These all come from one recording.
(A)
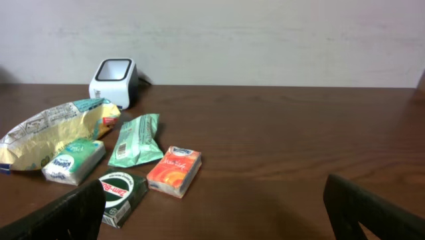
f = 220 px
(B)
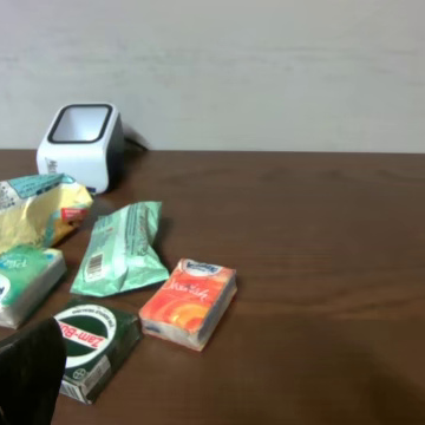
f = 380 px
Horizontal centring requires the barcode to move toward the right.
